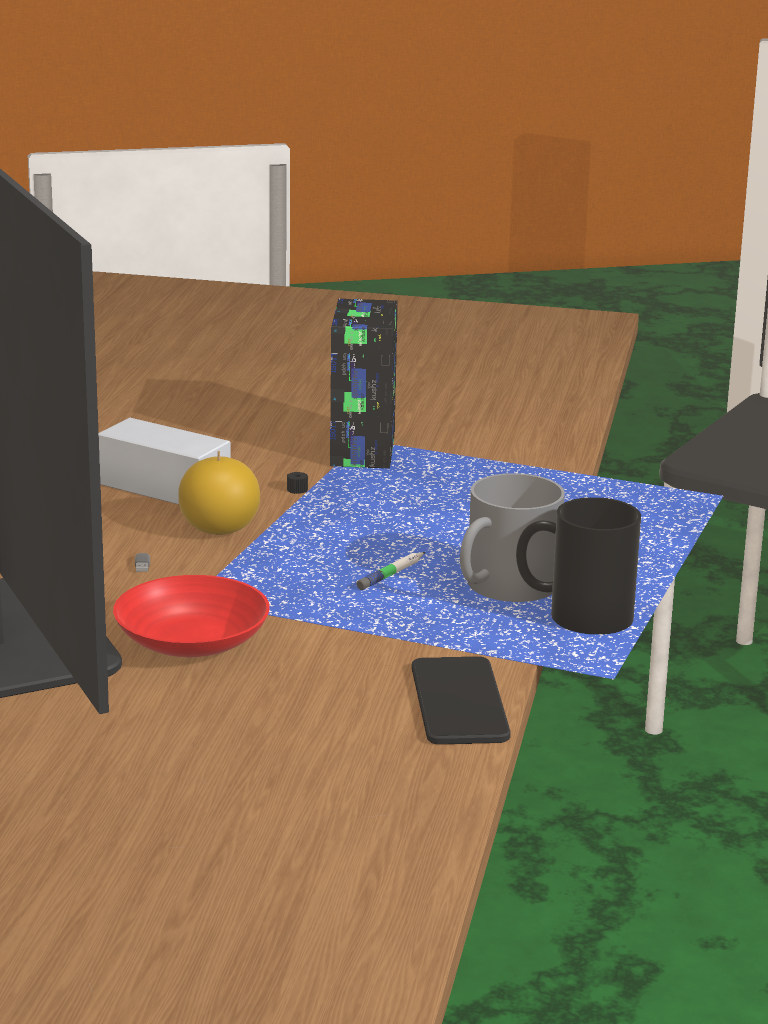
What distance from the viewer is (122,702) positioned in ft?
5.933

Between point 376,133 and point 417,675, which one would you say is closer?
point 417,675

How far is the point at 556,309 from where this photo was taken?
112.46 inches

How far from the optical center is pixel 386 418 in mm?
2289

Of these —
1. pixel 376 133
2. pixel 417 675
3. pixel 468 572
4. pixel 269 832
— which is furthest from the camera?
pixel 376 133

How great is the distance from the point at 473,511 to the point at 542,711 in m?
1.476

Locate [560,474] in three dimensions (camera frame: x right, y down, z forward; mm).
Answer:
(194, -41, 2307)

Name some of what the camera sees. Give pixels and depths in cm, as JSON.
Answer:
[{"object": "mug", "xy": [589, 564], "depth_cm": 191.8}]

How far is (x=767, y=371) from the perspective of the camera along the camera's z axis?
3469 millimetres

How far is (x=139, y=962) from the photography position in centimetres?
146.2

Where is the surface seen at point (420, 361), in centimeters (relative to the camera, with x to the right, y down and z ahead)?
(4.6, -19.0, 264.7)

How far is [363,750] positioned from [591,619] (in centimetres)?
30.5

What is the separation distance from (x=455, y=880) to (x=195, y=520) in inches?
25.79

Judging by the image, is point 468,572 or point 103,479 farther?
point 103,479

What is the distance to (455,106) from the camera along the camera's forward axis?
18.041 feet

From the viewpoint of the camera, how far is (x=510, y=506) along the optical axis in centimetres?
206.2

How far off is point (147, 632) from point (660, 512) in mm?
598

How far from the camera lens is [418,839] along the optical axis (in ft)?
5.299
